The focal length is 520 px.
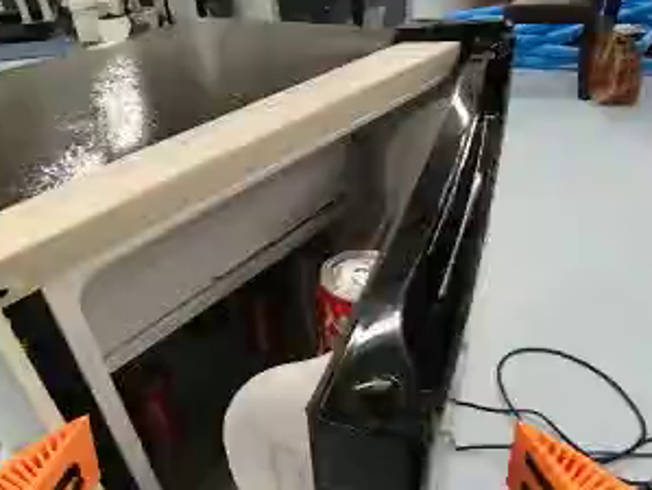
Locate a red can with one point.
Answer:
[345, 288]

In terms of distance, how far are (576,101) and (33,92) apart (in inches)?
112.37

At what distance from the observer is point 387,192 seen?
0.615 meters

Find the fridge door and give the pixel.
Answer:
(424, 436)

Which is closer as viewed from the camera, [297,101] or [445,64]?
[297,101]

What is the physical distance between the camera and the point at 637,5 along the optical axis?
3294 mm

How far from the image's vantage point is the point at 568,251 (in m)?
1.632

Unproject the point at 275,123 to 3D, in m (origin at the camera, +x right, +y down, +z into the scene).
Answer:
(-0.031, -0.072, 0.330)

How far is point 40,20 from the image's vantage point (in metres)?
5.676

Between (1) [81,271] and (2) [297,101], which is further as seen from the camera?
(2) [297,101]

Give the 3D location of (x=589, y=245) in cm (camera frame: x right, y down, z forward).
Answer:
(81.1, 0.8, 165.7)

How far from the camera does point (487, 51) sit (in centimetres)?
47.0

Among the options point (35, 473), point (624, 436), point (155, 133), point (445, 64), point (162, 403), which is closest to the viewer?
point (35, 473)

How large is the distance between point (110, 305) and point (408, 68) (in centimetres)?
28.5

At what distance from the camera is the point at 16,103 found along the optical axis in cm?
42.0

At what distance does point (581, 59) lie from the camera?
2812 mm

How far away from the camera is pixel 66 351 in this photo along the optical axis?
25.5 cm

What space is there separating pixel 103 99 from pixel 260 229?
0.162 meters

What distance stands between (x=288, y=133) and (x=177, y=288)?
0.529 ft
